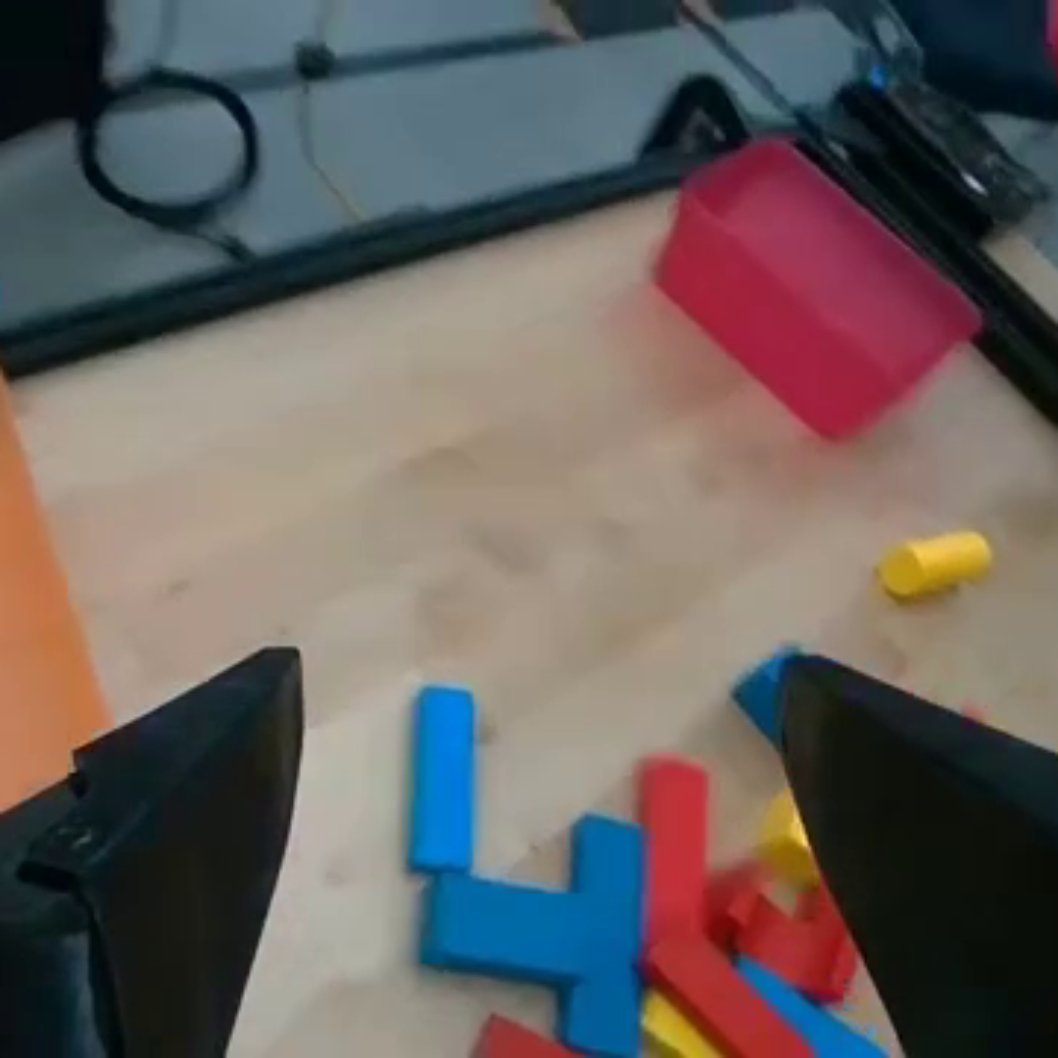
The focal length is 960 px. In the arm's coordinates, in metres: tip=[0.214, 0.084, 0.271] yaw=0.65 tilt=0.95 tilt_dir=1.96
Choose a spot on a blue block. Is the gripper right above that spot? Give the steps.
Blue block: pixel (448, 706)
Where the gripper would land: (215, 996)
Error right in the image ≈ 0.082 m
Error up in the image ≈ 0.115 m
Image right, in the arm's axes = (cos(yaw), sin(yaw)) = (cos(0.65), sin(0.65)) = (0.796, 0.605)
Image up, in the arm's axes = (-sin(yaw), cos(yaw)) = (-0.605, 0.796)
Move = error right × image right + error up × image up = 0.082 × (0.796, 0.605) + 0.115 × (-0.605, 0.796) = (-0.004, 0.141) m
New position = tip + move = (0.214, 0.084) + (-0.004, 0.141) = (0.210, 0.225) m
Length of the move = √((-0.004)² + 0.141²) = 0.141 m
Lined up (within 0.02 m)? 0.141 ≥ 0.02, so no
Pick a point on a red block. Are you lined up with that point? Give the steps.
Red block: pixel (674, 789)
Where the gripper would land: (215, 996)
Error right in the image ≈ 0.188 m
Error up in the image ≈ 0.088 m
Image right, in the arm's axes = (cos(yaw), sin(yaw)) = (cos(0.65), sin(0.65)) = (0.796, 0.605)
Image up, in the arm's axes = (-sin(yaw), cos(yaw)) = (-0.605, 0.796)
Move = error right × image right + error up × image up = 0.188 × (0.796, 0.605) + 0.088 × (-0.605, 0.796) = (0.096, 0.184) m
New position = tip + move = (0.214, 0.084) + (0.096, 0.184) = (0.310, 0.268) m
Length of the move = √(0.096² + 0.184²) = 0.208 m
Lined up (within 0.02 m)? 0.208 ≥ 0.02, so no
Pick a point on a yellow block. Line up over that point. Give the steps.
Yellow block: pixel (662, 1015)
Where the gripper would land: (215, 996)
Error right in the image ≈ 0.171 m
Error up in the image ≈ -0.003 m
Image right, in the arm's axes = (cos(yaw), sin(yaw)) = (cos(0.65), sin(0.65)) = (0.796, 0.605)
Image up, in the arm's axes = (-sin(yaw), cos(yaw)) = (-0.605, 0.796)
Move = error right × image right + error up × image up = 0.171 × (0.796, 0.605) + (-0.003) × (-0.605, 0.796) = (0.138, 0.101) m
New position = tip + move = (0.214, 0.084) + (0.138, 0.101) = (0.352, 0.185) m
Length of the move = √(0.138² + 0.101²) = 0.171 m
Lined up to begin with (within 0.02 m)? 0.171 ≥ 0.02, so no
